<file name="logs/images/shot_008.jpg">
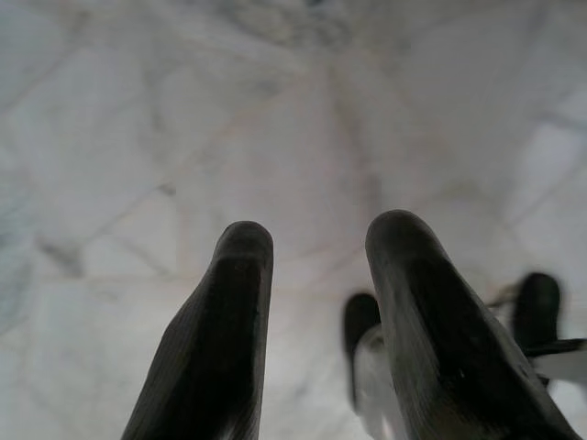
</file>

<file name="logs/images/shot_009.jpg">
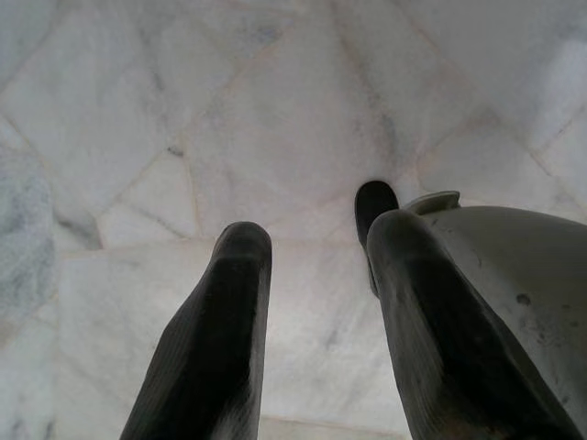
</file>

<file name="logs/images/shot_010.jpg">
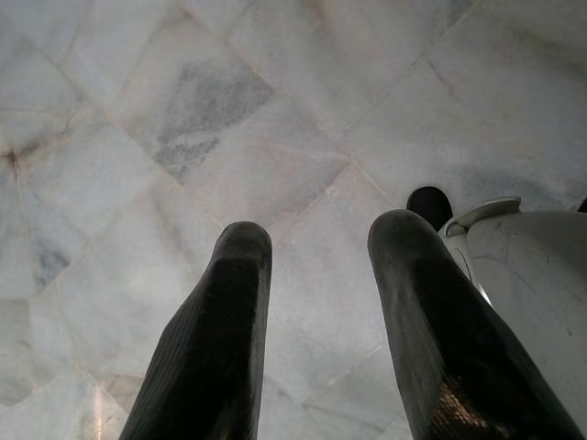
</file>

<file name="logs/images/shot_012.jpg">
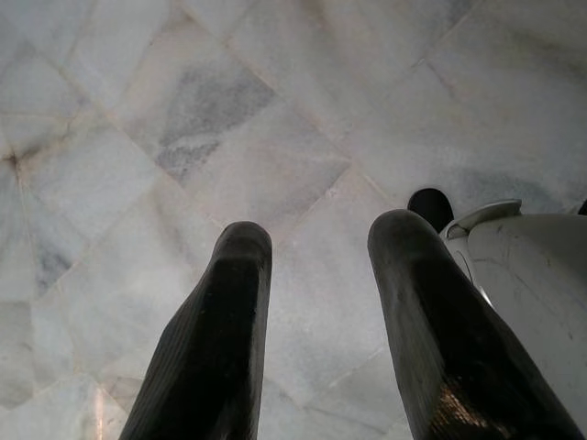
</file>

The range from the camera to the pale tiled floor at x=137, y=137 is 69.5 cm.
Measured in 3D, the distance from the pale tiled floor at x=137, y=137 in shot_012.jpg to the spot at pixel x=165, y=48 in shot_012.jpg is 16.7 cm.
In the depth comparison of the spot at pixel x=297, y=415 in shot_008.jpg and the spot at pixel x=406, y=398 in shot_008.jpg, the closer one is the spot at pixel x=406, y=398 in shot_008.jpg.
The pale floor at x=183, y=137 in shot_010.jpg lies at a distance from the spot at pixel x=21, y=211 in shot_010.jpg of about 40.2 cm.
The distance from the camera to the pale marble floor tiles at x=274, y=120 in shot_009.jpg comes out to 60.9 cm.
